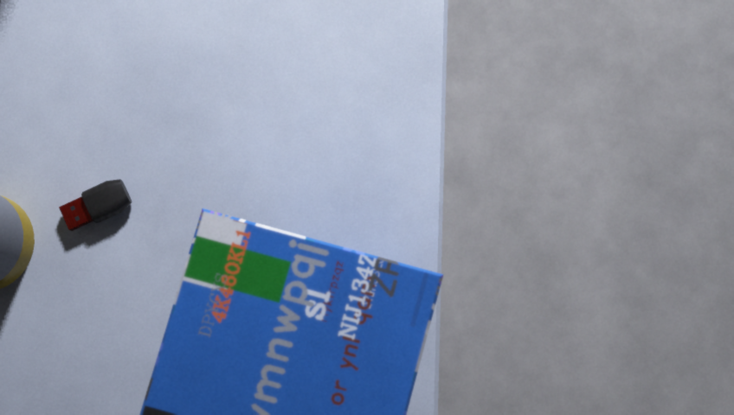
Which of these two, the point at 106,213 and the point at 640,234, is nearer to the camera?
the point at 106,213

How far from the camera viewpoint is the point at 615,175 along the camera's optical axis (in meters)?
1.114

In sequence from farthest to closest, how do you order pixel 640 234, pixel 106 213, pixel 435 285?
pixel 640 234 → pixel 106 213 → pixel 435 285

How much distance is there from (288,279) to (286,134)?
20.2cm

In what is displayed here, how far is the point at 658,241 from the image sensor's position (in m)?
1.103

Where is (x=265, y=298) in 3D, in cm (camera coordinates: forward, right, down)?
(26.9, -2.8, 2.5)

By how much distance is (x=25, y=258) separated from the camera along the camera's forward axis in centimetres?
44.8

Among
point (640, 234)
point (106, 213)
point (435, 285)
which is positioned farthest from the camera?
point (640, 234)

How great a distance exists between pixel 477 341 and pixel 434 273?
83.4 centimetres

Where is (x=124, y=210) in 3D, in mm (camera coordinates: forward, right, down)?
(458, -114, 1)

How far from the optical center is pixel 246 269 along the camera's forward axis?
0.887 feet

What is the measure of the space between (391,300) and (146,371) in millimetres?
214

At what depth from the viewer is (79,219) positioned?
0.451 meters

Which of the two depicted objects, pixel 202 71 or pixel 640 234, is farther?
pixel 640 234

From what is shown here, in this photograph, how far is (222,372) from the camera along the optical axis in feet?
0.874

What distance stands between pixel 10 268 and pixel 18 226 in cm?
1.9

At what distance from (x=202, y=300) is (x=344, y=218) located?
0.193 m

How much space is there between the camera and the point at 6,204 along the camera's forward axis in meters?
0.434

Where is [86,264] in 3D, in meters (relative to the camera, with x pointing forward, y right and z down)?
(0.455, -0.130, 0.027)

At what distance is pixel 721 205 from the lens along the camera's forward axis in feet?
3.639

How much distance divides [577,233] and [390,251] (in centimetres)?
68.8

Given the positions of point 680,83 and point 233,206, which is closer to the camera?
point 233,206

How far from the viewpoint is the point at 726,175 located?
43.87 inches
